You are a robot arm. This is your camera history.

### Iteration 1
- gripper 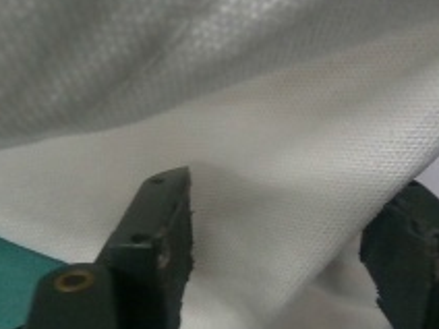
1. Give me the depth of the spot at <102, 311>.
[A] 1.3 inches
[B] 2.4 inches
[B] 2.4 inches

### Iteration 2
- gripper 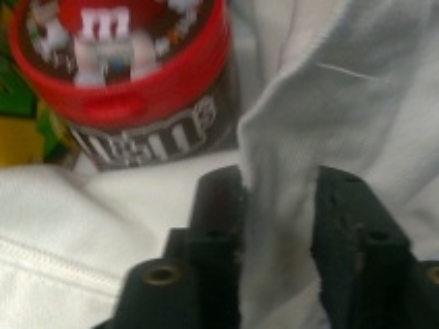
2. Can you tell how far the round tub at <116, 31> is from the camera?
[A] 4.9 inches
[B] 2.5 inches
[A] 4.9 inches
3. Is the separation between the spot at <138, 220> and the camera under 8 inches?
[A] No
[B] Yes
[B] Yes
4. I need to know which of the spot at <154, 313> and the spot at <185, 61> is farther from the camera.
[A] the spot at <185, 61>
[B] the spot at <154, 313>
[A] the spot at <185, 61>

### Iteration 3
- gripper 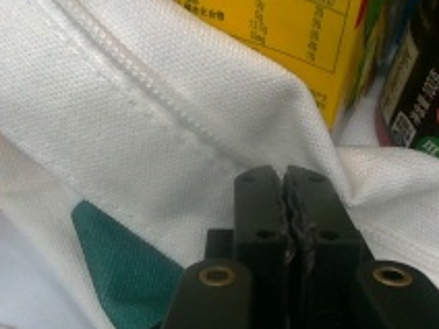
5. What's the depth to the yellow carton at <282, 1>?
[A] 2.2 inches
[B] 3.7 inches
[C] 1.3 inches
[B] 3.7 inches
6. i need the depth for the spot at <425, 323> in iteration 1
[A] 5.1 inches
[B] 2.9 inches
[B] 2.9 inches

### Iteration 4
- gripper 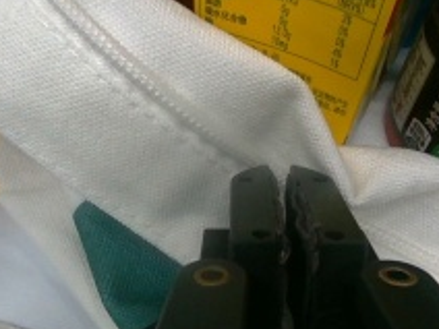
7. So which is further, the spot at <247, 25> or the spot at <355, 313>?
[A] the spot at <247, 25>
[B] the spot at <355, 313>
[A] the spot at <247, 25>

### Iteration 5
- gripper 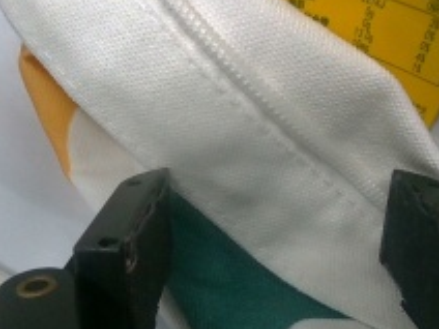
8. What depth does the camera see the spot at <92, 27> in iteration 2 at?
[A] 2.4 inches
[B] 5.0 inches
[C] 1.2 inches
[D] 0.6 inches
[B] 5.0 inches
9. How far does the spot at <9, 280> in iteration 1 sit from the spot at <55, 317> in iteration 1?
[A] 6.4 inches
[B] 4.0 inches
[B] 4.0 inches
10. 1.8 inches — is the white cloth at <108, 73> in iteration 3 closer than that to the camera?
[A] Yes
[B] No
[B] No
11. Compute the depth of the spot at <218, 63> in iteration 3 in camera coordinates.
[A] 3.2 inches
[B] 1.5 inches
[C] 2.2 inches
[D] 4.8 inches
[A] 3.2 inches
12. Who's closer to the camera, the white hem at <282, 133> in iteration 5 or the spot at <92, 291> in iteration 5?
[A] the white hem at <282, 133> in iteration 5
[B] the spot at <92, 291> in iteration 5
[B] the spot at <92, 291> in iteration 5
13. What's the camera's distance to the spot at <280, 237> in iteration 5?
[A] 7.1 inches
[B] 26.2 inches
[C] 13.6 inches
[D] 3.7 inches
[D] 3.7 inches
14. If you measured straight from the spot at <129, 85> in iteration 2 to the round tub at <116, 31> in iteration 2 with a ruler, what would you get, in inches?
0.7 inches
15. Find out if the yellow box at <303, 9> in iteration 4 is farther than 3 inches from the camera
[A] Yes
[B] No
[A] Yes
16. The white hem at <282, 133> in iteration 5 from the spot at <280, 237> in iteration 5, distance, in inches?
0.8 inches
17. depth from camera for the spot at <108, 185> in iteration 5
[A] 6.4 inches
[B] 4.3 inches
[B] 4.3 inches
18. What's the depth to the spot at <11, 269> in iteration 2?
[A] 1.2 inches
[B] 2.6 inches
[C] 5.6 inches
[C] 5.6 inches
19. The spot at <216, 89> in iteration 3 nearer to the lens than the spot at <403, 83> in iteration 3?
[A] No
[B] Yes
[B] Yes
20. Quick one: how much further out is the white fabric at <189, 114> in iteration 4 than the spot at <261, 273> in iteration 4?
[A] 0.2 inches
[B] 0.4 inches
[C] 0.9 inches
[C] 0.9 inches
